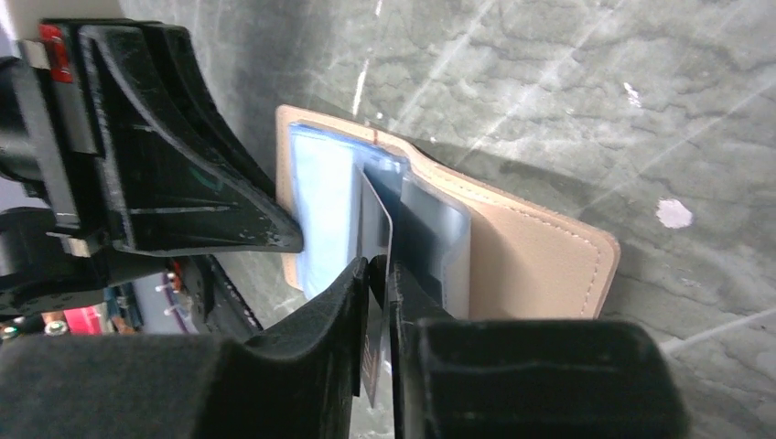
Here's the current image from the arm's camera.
Which way to the card holder seen at (543,256) from the tool tip, left or right?

Right.

how far is the thin credit card seen at (375,224) off the gripper centerline, left or right (cm)?

0.2 cm left.

What advance is still needed to bring the fingertips level with the thin credit card seen at (375,224) (cm)?

1.4 cm.

